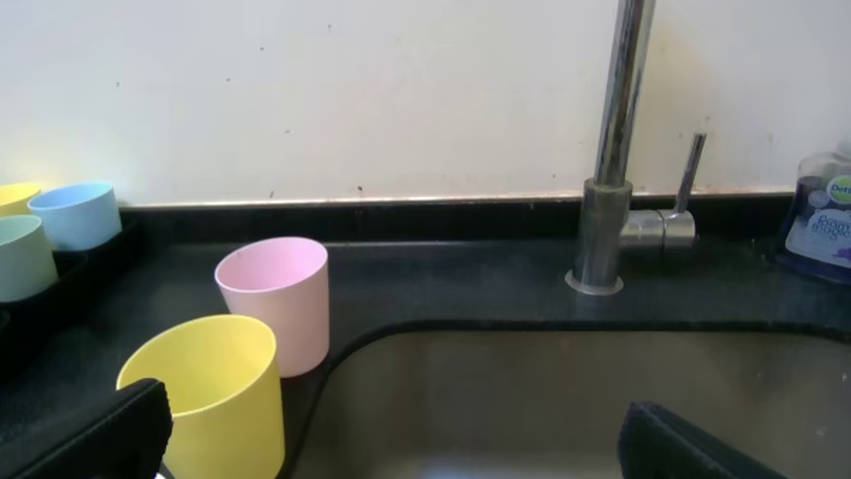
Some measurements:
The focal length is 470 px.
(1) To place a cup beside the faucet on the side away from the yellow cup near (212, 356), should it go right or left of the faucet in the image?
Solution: right
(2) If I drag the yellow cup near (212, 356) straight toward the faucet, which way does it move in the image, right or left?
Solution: right
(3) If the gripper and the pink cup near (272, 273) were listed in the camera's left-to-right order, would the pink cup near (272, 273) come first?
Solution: yes
